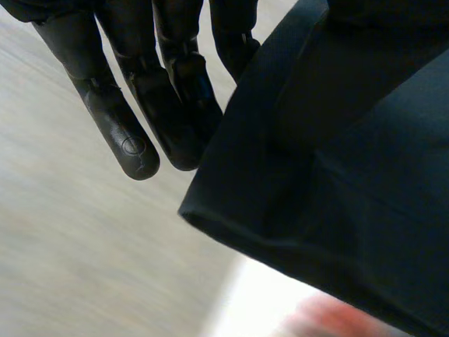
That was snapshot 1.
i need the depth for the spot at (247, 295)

approximately 20.7 in

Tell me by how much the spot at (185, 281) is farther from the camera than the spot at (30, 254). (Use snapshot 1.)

approximately 3.6 in

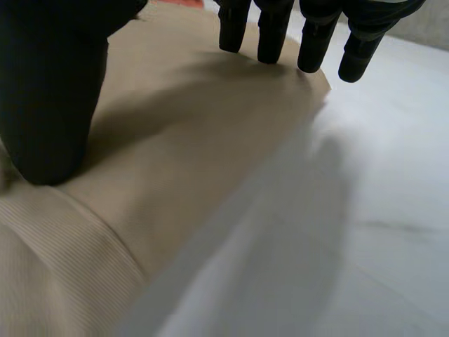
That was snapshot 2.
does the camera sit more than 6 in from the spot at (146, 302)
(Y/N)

N

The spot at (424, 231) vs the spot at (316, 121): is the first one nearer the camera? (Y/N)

Y

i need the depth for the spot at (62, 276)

approximately 2.8 in

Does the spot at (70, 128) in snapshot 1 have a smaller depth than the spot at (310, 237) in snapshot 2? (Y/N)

N

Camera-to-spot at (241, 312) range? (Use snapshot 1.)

approximately 20.1 in

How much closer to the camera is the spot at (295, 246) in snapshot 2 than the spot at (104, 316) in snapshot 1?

15.8 in

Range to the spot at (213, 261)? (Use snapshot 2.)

approximately 4.7 in

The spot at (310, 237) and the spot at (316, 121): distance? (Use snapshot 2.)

approximately 4.5 in

